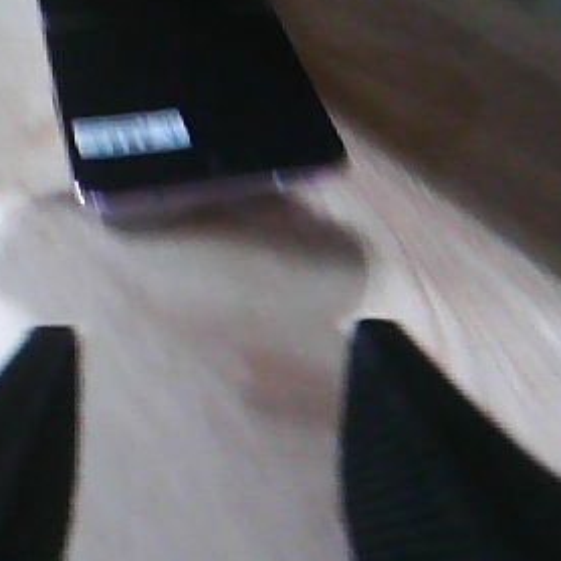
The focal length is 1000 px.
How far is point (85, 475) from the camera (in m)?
0.218
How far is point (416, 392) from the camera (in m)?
0.098
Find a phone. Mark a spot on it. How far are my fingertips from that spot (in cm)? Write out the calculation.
Where the fingertips would meet: pixel (216, 395), depth: about 12.0 cm
Phone: pixel (186, 99), depth: about 30.4 cm
Ahead = object depth - fingertip depth = 30.4 - 12.0 = 18.4 cm
Right of the fingertips: about -0.9 cm
Down from the fingertips: about -4.4 cm
Straight-line distance = sqrt(ahead^2 + right^2 + down^2) = sqrt(18.4^2 + (-0.9)^2 + (-4.4)^2) = 18.9 cm
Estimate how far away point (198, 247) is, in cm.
26.8
